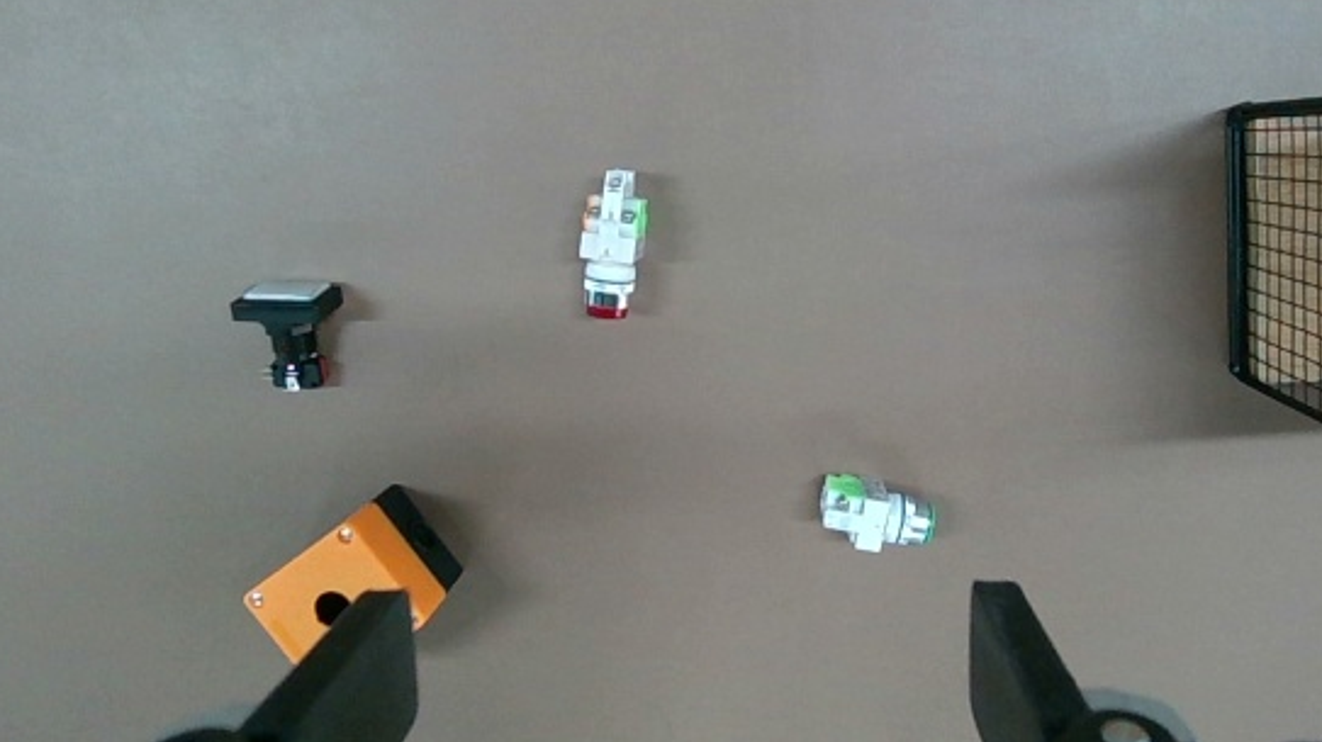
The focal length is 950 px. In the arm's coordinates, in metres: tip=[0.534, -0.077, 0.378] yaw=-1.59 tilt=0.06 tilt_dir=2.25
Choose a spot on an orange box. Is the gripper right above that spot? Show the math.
Orange box: pixel (385, 546)
Where the gripper would land: (768, 275)
Offset right in the image ≈ -0.215 m
Offset up in the image ≈ -0.141 m
Image right, in the arm's axes = (cos(yaw), sin(yaw)) = (cos(-1.59), sin(-1.59)) = (-0.019, -1.000)
Image up, in the arm's axes = (-sin(yaw), cos(yaw)) = (1.000, -0.019)
Move = offset right × image right + offset up × image up = -0.215 × (-0.019, -1.000) + (-0.141) × (1.000, -0.019) = (-0.137, 0.218) m
Target = tip + move = (0.534, -0.077) + (-0.137, 0.218) = (0.397, 0.141) m
Distance to move = √((-0.137)² + 0.218²) = 0.257 m
Lined up (within 0.02 m)? 0.257 ≥ 0.02, so no
